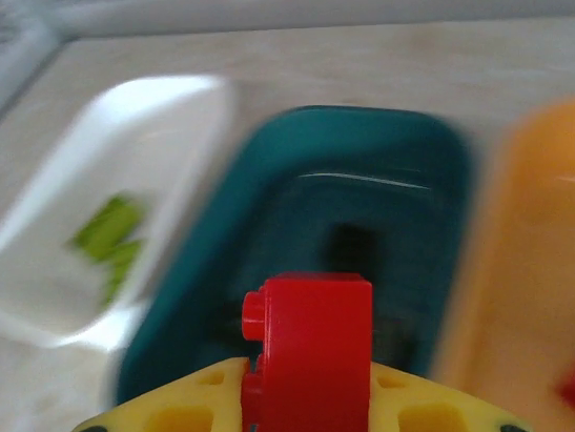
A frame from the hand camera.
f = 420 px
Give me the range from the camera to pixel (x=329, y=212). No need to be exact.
Depth: 13 inches.

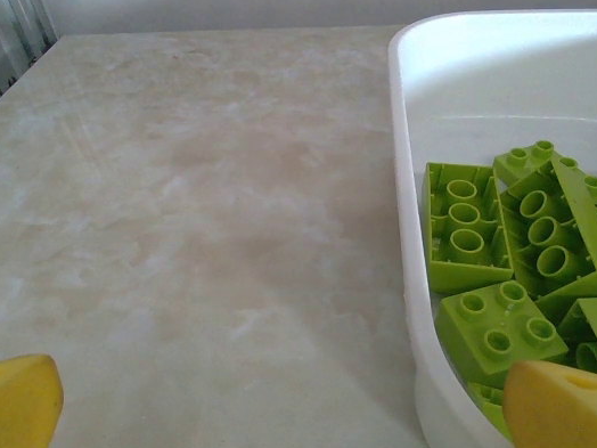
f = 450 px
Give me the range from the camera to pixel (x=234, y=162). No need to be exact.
Depth: 11 inches.

